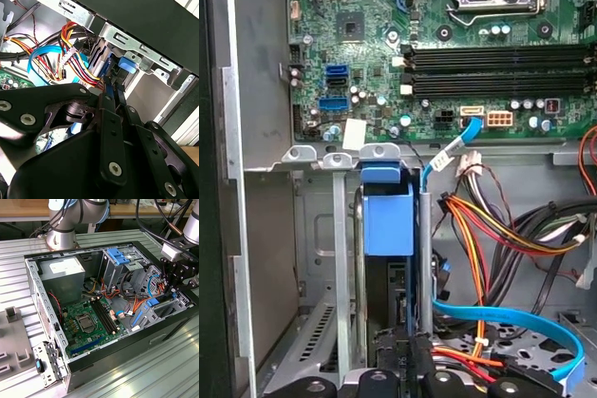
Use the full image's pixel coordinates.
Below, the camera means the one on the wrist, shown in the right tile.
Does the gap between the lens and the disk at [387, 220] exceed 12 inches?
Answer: no
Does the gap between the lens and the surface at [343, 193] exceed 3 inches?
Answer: yes
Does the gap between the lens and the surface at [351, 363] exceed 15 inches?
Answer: no
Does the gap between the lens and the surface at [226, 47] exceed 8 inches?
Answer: no
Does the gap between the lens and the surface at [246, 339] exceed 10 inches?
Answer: no
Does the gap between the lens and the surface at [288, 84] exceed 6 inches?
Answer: yes
